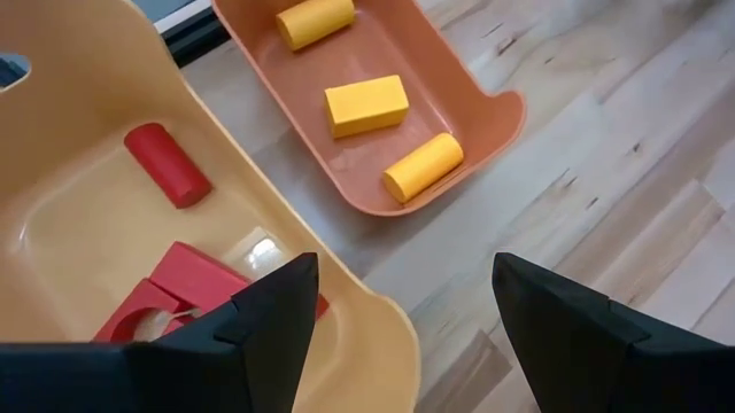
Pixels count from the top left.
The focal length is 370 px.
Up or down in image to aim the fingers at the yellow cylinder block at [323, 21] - Up
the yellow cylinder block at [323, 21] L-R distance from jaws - 5 cm left
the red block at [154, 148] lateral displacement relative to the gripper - 16 cm left
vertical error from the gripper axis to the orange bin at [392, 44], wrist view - 8 cm up
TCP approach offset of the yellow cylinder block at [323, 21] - 24 cm
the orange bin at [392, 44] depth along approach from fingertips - 26 cm
